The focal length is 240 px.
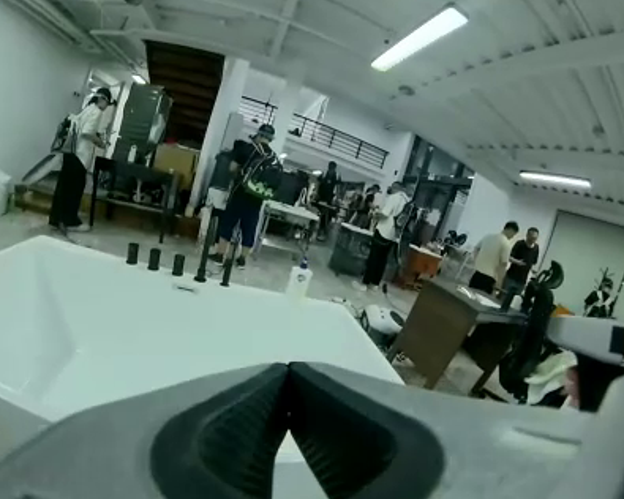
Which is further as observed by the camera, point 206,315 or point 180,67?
point 180,67

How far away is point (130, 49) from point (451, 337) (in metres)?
5.70

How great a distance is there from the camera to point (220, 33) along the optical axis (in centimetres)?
233.5

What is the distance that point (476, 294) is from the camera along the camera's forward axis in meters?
1.59

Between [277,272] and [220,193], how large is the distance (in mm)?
1184

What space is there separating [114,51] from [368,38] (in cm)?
405.5

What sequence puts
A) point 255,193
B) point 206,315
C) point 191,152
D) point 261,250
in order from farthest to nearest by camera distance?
point 261,250
point 191,152
point 255,193
point 206,315

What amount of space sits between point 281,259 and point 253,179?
1556 mm

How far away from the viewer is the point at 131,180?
8.415ft

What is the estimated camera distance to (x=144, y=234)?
2.59 m

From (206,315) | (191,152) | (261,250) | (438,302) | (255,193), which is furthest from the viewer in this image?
(261,250)

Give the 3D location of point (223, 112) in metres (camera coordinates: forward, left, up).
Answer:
(3.274, 1.351, 2.146)

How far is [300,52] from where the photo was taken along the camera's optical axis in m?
2.66

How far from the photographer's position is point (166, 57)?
108.96 inches

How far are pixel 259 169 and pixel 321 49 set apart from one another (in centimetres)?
188.2

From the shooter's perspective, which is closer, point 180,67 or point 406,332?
point 406,332

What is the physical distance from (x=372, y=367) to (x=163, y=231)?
8.920ft

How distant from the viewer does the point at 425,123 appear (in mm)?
3537

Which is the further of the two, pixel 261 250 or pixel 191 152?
pixel 261 250

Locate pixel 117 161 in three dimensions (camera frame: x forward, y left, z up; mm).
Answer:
(2170, 2233, 1025)

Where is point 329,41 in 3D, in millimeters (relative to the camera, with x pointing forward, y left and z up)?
(2305, -253, 2455)

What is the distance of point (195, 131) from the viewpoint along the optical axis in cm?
404.0

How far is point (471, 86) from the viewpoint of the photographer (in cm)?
195.9
